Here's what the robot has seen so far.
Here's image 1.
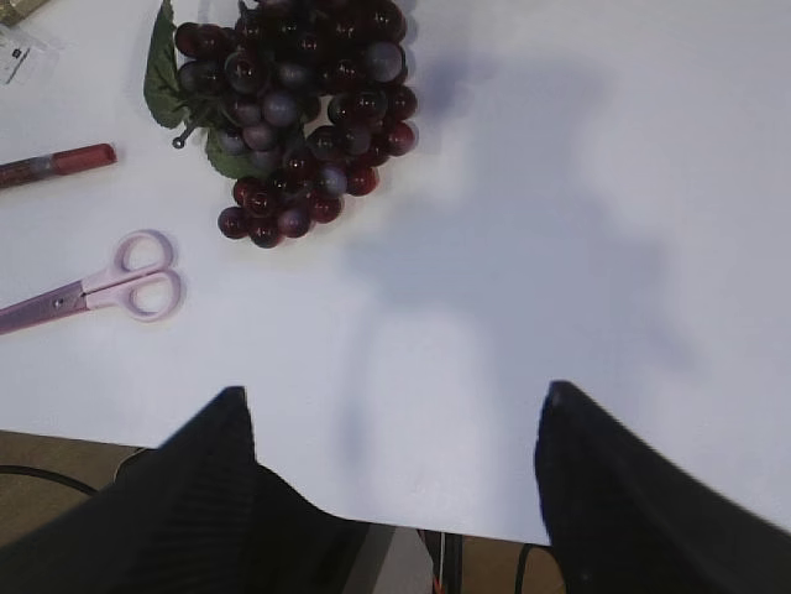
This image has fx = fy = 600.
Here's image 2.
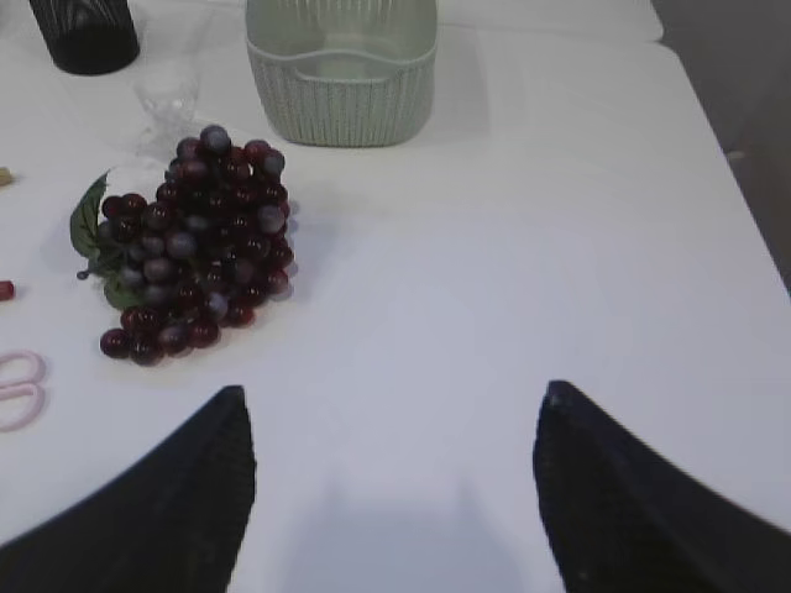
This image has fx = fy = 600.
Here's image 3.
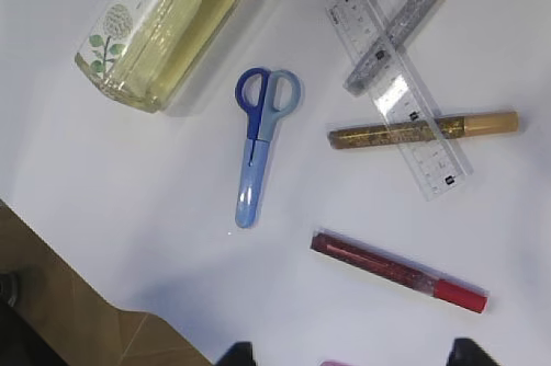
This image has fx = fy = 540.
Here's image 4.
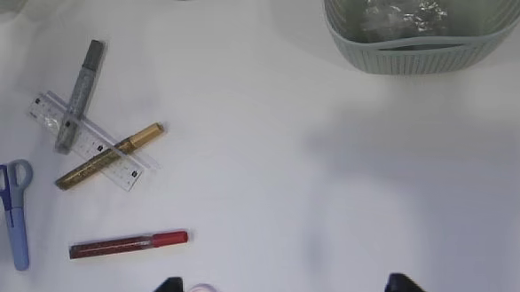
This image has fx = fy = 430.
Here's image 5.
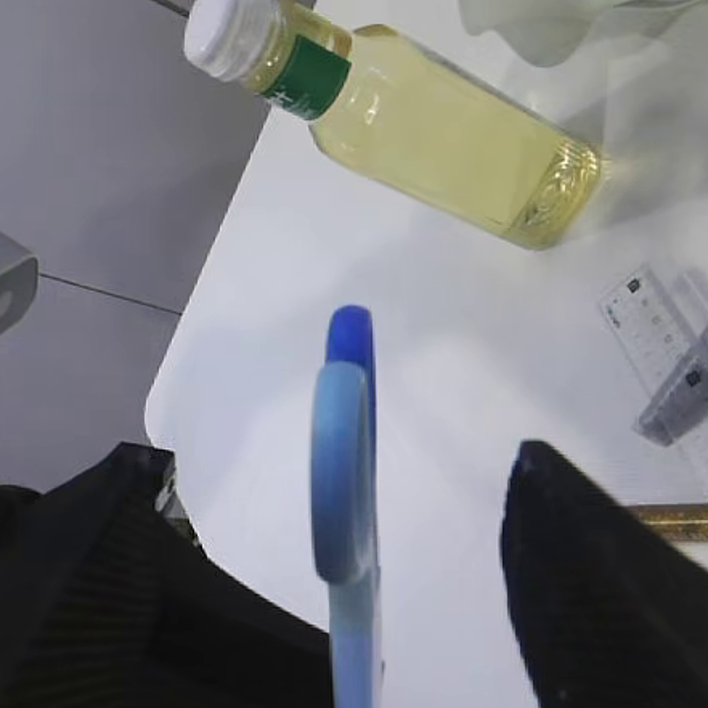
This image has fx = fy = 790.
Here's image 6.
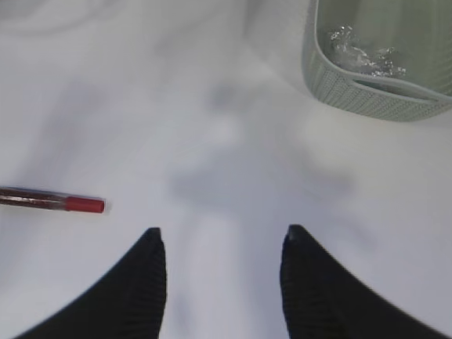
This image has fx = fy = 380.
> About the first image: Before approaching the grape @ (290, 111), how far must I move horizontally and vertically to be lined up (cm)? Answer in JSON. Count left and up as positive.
{"left_cm": 4.7, "up_cm": 2.1}
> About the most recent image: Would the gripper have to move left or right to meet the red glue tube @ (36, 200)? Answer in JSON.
{"value": "left"}
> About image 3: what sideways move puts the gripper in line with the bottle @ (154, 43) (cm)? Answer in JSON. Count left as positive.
{"left_cm": 13.9}
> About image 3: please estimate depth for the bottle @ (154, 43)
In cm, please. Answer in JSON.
{"value_cm": 40.8}
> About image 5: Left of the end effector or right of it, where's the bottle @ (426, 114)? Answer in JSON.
{"value": "right"}
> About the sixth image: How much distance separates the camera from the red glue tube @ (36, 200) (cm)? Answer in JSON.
{"value_cm": 35.6}
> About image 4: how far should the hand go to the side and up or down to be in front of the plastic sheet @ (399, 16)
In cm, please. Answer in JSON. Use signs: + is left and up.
{"left_cm": -11.4, "up_cm": 5.7}
